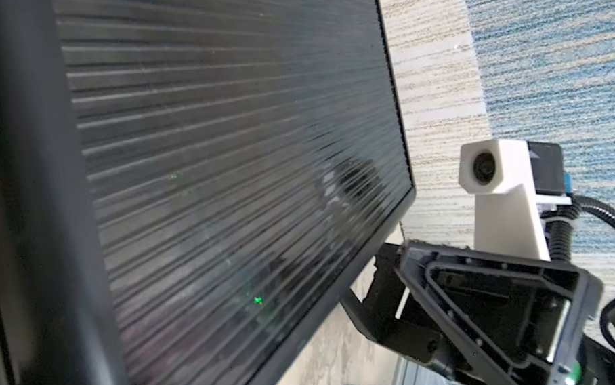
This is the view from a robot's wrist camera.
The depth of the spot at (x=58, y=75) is 3.0in.
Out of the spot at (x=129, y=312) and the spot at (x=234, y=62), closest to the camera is the spot at (x=129, y=312).
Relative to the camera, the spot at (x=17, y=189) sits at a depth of 2.7in.
